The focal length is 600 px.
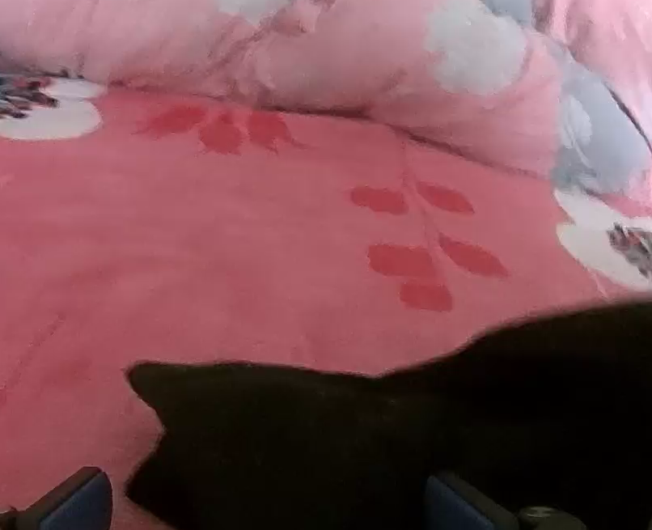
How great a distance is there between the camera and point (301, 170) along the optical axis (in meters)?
0.41

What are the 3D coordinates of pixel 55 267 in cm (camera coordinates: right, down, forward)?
(-11.2, -0.1, 23.6)

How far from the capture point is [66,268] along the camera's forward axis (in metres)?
0.24

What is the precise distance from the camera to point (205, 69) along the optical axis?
1.501ft

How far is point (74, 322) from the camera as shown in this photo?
0.688 feet

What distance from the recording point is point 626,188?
57.3 centimetres

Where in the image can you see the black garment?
(427, 452)

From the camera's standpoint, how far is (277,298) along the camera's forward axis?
263mm

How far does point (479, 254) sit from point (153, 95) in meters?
0.28

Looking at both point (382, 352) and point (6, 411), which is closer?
point (6, 411)

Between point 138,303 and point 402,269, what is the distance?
149 millimetres

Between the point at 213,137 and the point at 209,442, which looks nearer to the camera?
the point at 209,442

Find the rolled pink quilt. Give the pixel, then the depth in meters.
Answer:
(306, 7), 0.457 meters

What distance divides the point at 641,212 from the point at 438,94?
270mm

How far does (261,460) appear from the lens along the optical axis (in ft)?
0.47

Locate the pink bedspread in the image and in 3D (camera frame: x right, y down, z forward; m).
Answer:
(103, 290), at (-0.089, 0.009, 0.232)

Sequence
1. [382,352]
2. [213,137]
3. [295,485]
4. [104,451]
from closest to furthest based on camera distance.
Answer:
[295,485], [104,451], [382,352], [213,137]

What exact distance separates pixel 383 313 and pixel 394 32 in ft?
0.87

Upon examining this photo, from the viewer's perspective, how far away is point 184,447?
0.14m

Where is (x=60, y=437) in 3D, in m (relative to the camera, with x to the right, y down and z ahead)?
(-0.079, 0.050, 0.163)
